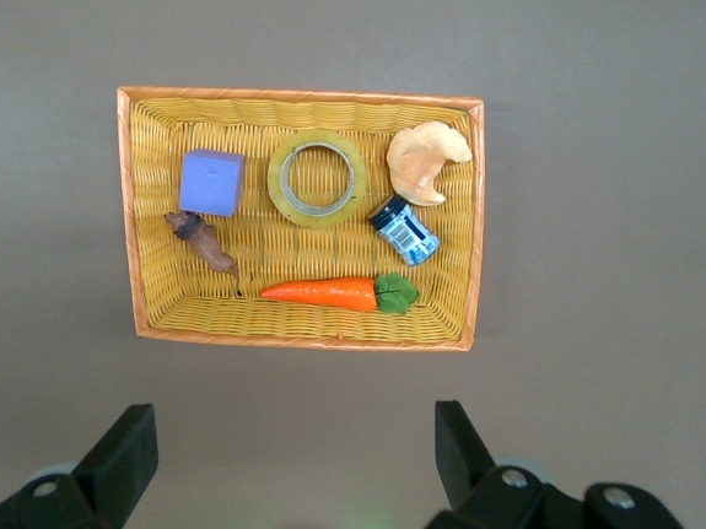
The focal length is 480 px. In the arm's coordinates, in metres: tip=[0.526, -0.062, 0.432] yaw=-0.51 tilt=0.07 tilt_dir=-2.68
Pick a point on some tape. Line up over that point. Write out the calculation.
Tape: at (316, 216)
Where the gripper would land: (329, 229)
Offset right in the image ≈ -0.015 m
Offset up in the image ≈ 0.015 m
Image right, in the arm's axes = (cos(yaw), sin(yaw)) = (cos(-0.51), sin(-0.51)) = (0.873, -0.488)
Image up, in the arm's axes = (-sin(yaw), cos(yaw)) = (0.488, 0.873)
Move = offset right × image right + offset up × image up = -0.015 × (0.873, -0.488) + 0.015 × (0.488, 0.873) = (-0.006, 0.020) m
New position = tip + move = (0.526, -0.062) + (-0.006, 0.020) = (0.520, -0.042) m
Length of the move = √((-0.006)² + 0.020²) = 0.021 m
Lined up before moving (within 0.02 m)? 0.021 ≥ 0.02, so no
